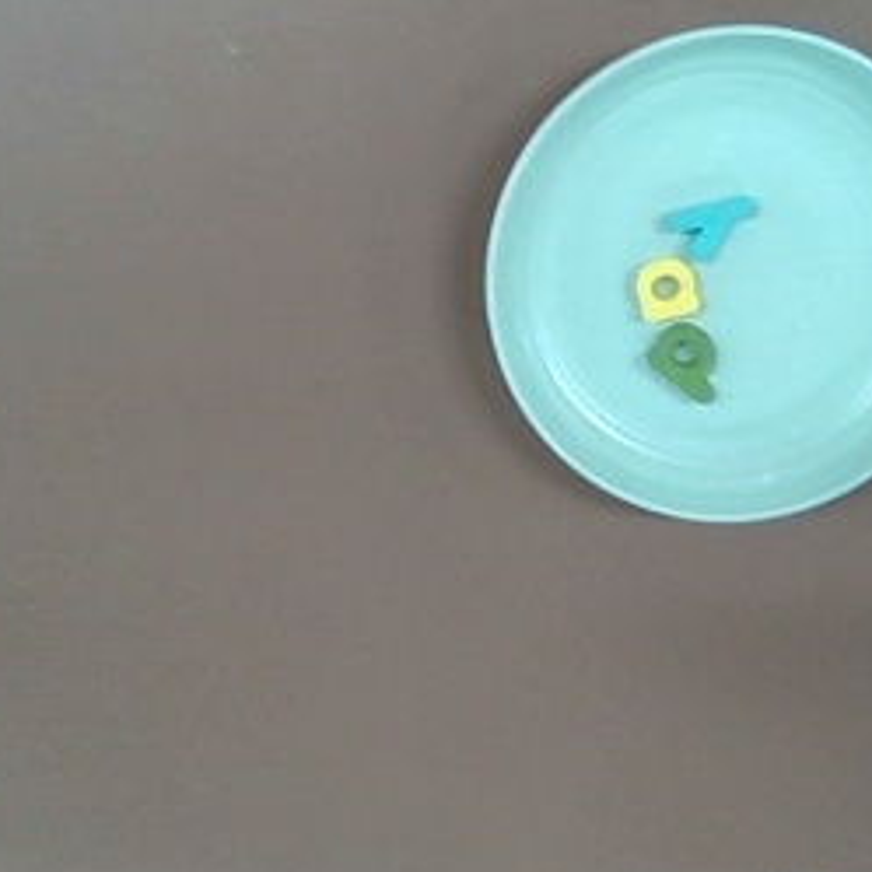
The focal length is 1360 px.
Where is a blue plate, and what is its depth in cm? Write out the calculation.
Position in the image: (842, 292)
Edge pixels: (737, 29), (737, 520)
Apparent size = 520 - 29 = 491 px
Physical size ≈ 19.8 cm
Distance from the camera = focal length · physical size / apparent size = 1360 · 19.8 / 491 = 54.8 cm
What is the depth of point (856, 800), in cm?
61.7
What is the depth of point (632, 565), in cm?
59.5
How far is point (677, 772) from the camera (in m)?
0.62
